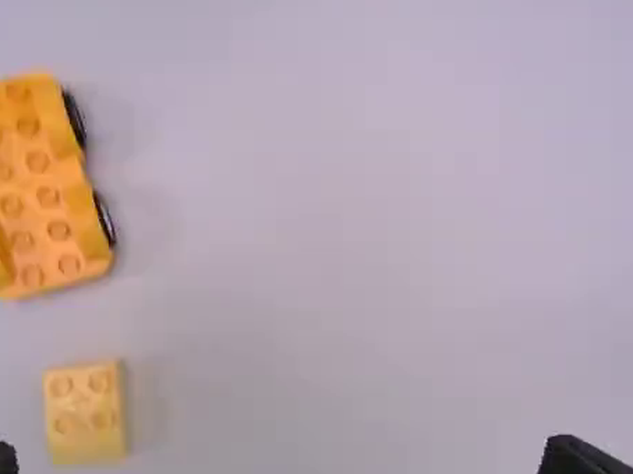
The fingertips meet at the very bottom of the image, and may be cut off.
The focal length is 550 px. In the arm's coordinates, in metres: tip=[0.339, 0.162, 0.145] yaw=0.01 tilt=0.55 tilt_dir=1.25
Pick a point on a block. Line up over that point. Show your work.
Block: pixel (85, 413)
Going straight down, the gripper lands at: (213, 364)
Gap right in the picture ≈ -0.057 m
Gap up in the picture ≈ -0.017 m
Picture right, in the arm's axes = (cos(yaw), sin(yaw)) = (cos(0.01), sin(0.01)) = (1.000, 0.010)
Picture up, in the arm's axes = (-sin(yaw), cos(yaw)) = (-0.010, 1.000)
Move = gap right × picture right + gap up × picture up = -0.057 × (1.000, 0.010) + (-0.017) × (-0.010, 1.000) = (-0.057, -0.018) m
New position = tip + move = (0.339, 0.162) + (-0.057, -0.018) = (0.282, 0.144) m
Distance to move = √((-0.057)² + (-0.018)²) = 0.060 m
Lined up before the move (within 0.02 m)? 0.060 ≥ 0.02, so no
